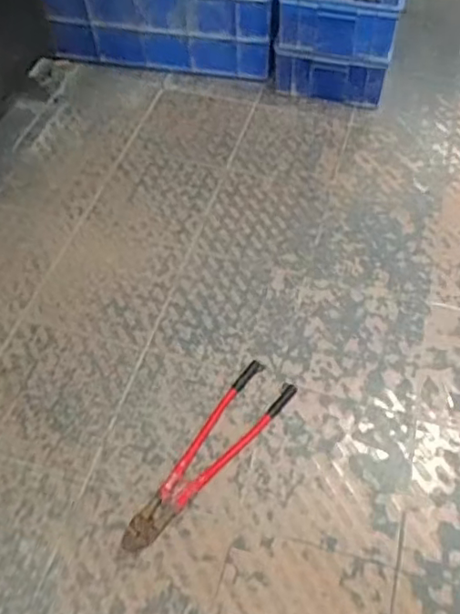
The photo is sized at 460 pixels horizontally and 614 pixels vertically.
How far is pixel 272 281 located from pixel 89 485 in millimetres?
608

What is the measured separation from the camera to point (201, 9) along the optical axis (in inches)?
62.47

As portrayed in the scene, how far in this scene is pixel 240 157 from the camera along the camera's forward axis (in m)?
1.630

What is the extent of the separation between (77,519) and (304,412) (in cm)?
48.5

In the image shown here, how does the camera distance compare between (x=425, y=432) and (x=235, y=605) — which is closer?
(x=235, y=605)

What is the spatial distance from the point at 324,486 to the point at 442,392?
341 millimetres

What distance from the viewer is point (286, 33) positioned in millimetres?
1595

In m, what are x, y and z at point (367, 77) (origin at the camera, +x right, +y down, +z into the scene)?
(0.405, -0.675, 1.662)

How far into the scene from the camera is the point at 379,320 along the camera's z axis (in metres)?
1.349

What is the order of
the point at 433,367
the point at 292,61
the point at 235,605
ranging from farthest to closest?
1. the point at 292,61
2. the point at 433,367
3. the point at 235,605

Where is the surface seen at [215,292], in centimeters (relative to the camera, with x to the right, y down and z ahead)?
(-3.3, -3.5, 139.2)

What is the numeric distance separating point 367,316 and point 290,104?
75.4cm

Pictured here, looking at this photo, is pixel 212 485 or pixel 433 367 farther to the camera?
pixel 433 367

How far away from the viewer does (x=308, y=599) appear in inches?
40.69

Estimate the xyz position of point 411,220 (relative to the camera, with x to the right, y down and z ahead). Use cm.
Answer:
(48.6, -23.4, 151.6)

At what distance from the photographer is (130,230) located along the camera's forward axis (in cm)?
148.0

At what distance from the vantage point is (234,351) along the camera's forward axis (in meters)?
1.307

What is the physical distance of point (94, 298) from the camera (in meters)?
1.392

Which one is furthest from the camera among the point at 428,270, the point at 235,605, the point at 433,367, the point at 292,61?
the point at 292,61

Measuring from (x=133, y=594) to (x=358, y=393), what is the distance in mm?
581

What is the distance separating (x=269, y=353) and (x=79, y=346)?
421mm

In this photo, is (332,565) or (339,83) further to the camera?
(339,83)

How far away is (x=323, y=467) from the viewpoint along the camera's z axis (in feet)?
3.826
